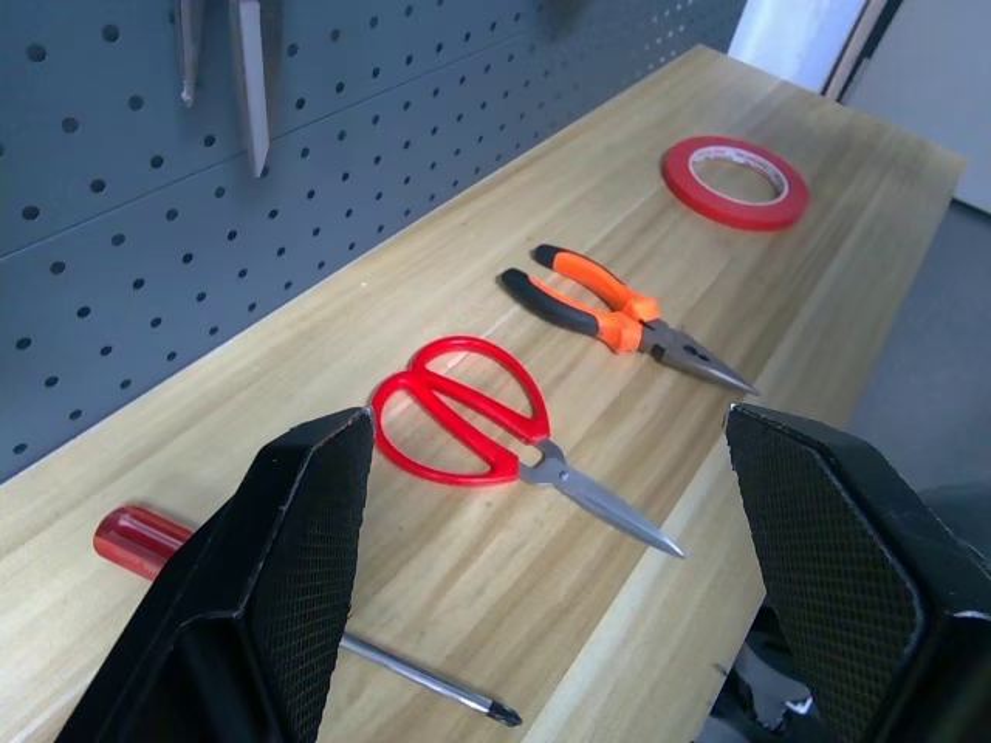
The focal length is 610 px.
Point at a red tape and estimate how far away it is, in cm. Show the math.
Location: (779, 212)
Opposite edges: (664, 154), (803, 210)
Span in the image = sqrt((803 - 664)^2 + (210 - 154)^2) = 150 px
True span ≈ 11.6 cm
Depth = focal length * true span / span in the image = 610 * 11.6 / 150 = 47.2 cm
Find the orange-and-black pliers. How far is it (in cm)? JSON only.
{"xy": [635, 325], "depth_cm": 35.3}
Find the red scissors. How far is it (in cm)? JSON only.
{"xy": [421, 383], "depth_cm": 32.0}
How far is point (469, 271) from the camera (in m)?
0.394
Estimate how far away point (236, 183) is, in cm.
29.7
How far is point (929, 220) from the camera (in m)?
0.502
